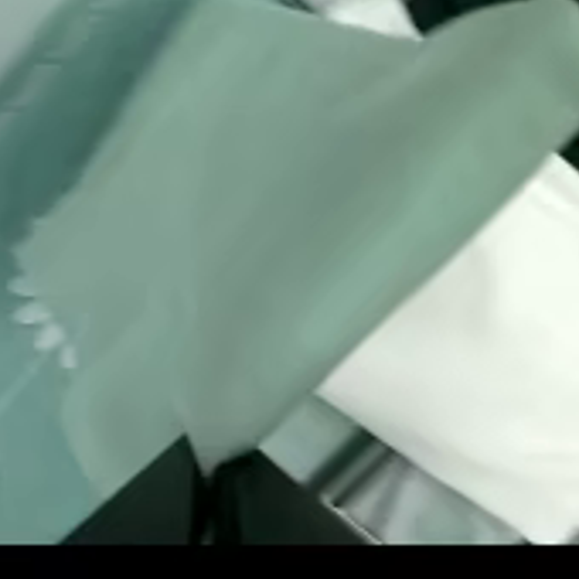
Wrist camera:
Depth to pixel (144, 519), please.
A) 0.083 m B) 0.051 m C) 0.136 m D) 0.031 m
Answer: C)
Depth reading at pixel (270, 512)?
A) 0.072 m B) 0.143 m
Answer: B)
From where this photo was taken, how far away is pixel (325, 522)?
A) 0.285 m B) 0.139 m
Answer: B)
How far from the camera would you say pixel (158, 519) is?
A) 0.137 m B) 0.063 m
Answer: A)
Distance of pixel (260, 512) from the lens?
A) 0.421 m B) 0.143 m C) 0.246 m D) 0.084 m
Answer: B)
Not the pixel distance, the real one: how far is pixel (144, 519) from pixel (325, 522)?
A) 0.052 m B) 0.032 m
Answer: B)
